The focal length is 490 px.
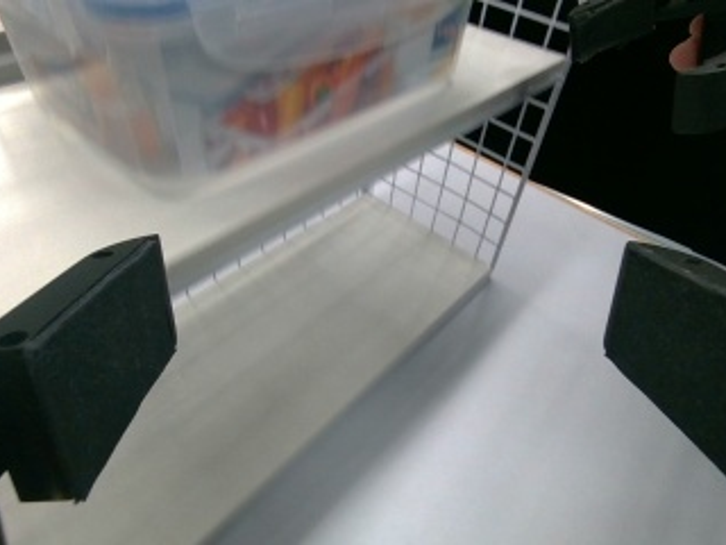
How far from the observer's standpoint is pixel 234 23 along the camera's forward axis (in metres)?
0.150

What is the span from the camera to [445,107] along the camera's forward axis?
0.811 ft

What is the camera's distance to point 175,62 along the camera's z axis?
14.4 cm

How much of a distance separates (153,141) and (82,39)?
3.5 centimetres

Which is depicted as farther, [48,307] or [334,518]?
[334,518]

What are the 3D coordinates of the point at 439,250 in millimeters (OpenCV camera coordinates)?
(69, -20, 454)

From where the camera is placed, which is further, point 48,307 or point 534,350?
point 534,350

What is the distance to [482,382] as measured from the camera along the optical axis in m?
0.373

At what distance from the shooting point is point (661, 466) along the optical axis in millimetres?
338

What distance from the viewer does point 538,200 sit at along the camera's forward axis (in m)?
0.554

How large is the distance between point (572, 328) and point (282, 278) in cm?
24.9

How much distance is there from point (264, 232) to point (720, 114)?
0.547 feet

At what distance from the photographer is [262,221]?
0.179 meters

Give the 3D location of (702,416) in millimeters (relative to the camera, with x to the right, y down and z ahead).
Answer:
(52, 22, 76)

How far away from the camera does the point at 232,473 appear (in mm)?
292

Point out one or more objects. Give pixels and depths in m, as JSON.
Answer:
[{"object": "white table", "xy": [511, 453], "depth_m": 0.335}, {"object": "big container", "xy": [214, 78], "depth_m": 0.157}]

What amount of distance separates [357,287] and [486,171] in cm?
26.6
